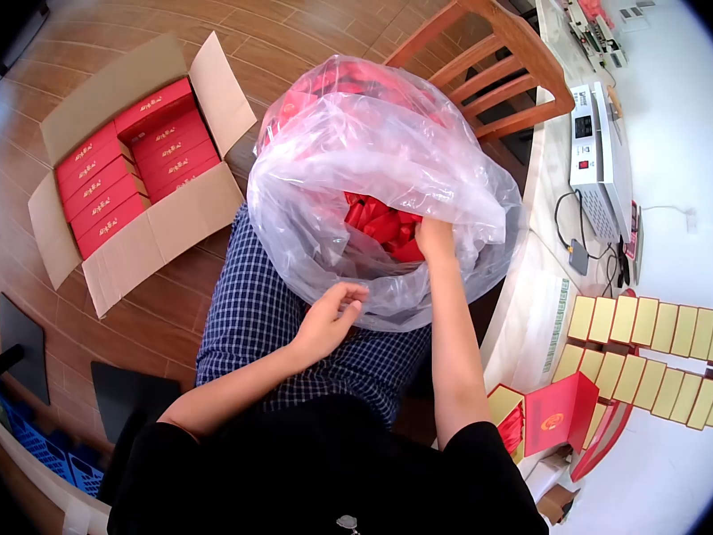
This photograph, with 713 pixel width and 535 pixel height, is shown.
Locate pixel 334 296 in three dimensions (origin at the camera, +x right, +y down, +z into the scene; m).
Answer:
(-0.030, 0.039, 0.370)

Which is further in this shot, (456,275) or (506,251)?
(506,251)

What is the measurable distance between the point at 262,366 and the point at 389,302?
0.839 feet

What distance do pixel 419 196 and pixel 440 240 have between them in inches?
4.27

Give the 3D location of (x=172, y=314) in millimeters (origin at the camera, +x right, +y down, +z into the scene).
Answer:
(-667, 168, 823)

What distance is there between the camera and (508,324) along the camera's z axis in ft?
1.422

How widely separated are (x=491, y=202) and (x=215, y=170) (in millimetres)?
654

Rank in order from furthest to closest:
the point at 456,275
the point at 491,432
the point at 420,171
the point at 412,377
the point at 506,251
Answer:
the point at 412,377
the point at 506,251
the point at 456,275
the point at 420,171
the point at 491,432

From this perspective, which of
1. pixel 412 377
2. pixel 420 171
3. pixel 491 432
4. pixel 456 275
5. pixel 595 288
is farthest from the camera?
pixel 595 288

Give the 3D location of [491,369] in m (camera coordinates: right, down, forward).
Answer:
(0.245, 0.188, 0.434)

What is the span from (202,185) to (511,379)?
851 mm

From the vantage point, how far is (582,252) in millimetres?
587

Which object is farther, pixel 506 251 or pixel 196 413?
pixel 506 251

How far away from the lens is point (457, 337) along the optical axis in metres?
0.361

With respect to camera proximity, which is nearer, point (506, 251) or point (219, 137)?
point (506, 251)

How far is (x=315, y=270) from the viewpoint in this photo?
0.469m

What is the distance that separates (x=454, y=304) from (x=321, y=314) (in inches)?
7.61

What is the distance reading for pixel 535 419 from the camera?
1.320ft

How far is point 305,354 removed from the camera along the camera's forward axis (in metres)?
0.329

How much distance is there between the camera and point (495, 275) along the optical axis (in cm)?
47.6

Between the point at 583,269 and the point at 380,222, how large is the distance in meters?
0.618

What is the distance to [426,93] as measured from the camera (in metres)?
0.455

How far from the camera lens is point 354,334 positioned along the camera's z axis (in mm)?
592
